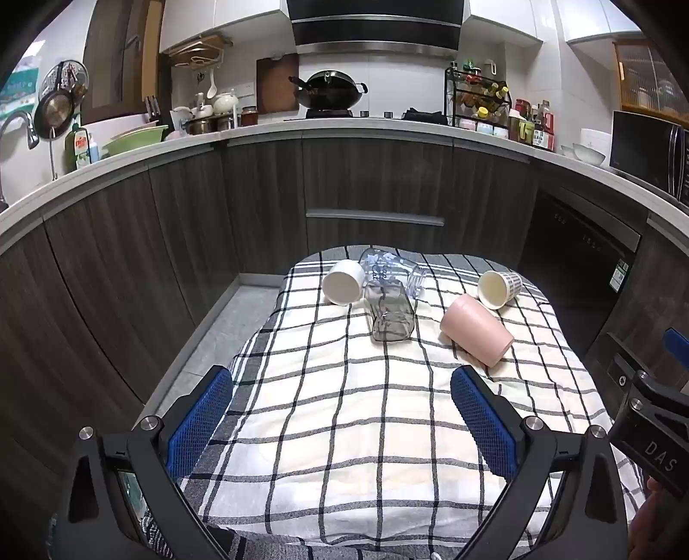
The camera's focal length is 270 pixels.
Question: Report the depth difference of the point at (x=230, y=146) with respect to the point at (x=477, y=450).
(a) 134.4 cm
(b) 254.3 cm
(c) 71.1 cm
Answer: (c) 71.1 cm

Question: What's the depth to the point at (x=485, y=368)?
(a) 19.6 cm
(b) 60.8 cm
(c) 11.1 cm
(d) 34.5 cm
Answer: (d) 34.5 cm

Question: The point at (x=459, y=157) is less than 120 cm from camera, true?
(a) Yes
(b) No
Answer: (a) Yes

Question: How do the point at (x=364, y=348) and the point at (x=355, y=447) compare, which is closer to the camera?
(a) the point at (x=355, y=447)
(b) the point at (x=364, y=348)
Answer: (a) the point at (x=355, y=447)

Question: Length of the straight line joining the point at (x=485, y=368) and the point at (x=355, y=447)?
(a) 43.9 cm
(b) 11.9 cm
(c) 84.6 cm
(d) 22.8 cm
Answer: (d) 22.8 cm

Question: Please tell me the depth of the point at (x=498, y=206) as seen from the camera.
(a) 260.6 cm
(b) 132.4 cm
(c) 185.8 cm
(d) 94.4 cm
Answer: (d) 94.4 cm

